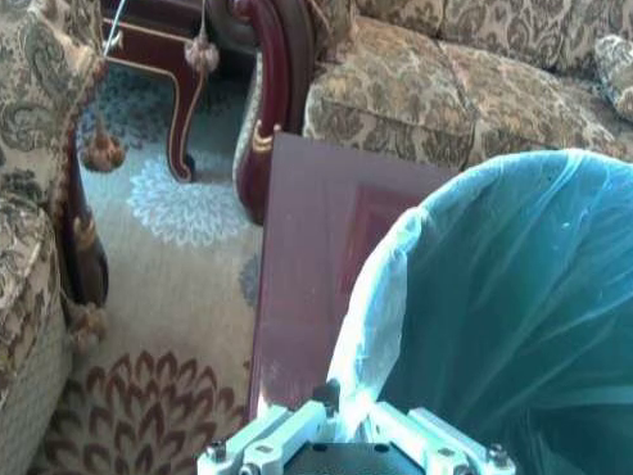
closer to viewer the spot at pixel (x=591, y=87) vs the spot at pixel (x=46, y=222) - The spot at pixel (x=46, y=222)
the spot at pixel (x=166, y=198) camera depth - 1.46 m
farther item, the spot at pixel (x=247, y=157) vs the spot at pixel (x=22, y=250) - The spot at pixel (x=247, y=157)
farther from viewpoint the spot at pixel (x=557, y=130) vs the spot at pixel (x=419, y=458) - The spot at pixel (x=557, y=130)
